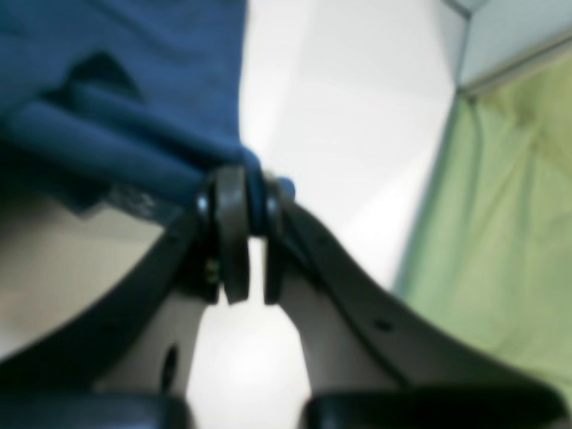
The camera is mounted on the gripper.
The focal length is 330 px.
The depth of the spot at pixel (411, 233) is 30 cm.
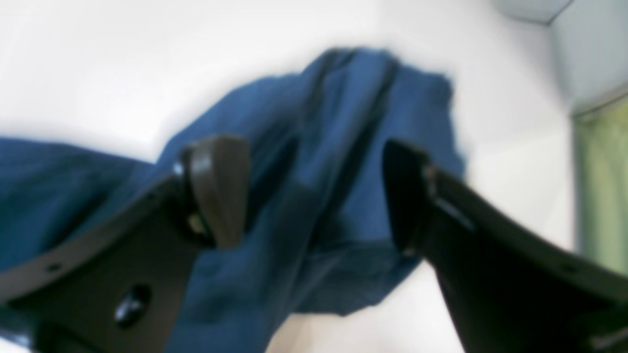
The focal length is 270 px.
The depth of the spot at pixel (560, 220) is 22 cm.
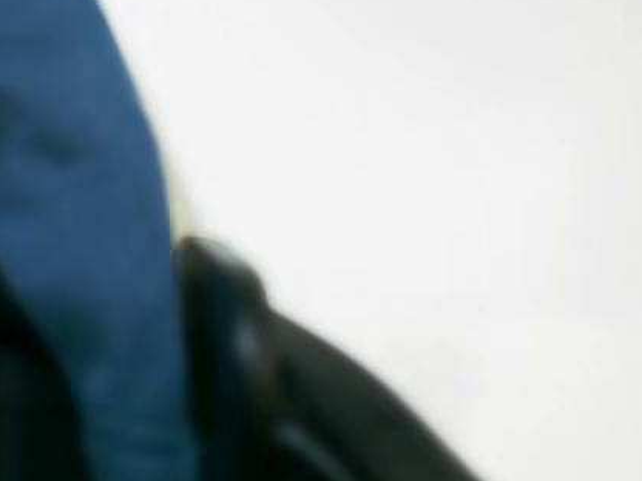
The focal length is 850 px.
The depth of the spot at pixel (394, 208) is 12 cm.
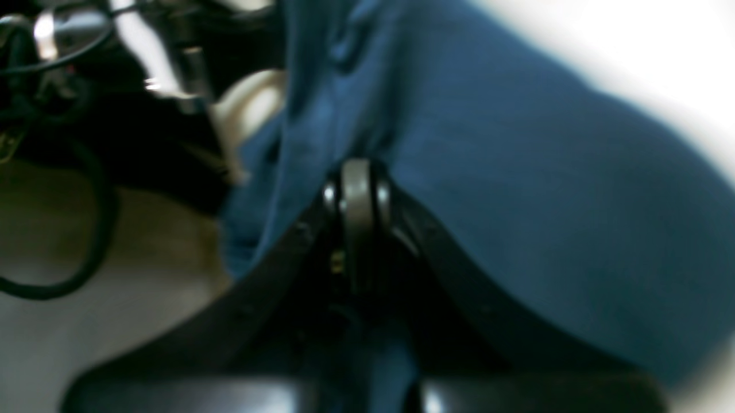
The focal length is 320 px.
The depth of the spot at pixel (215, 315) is 6 cm.
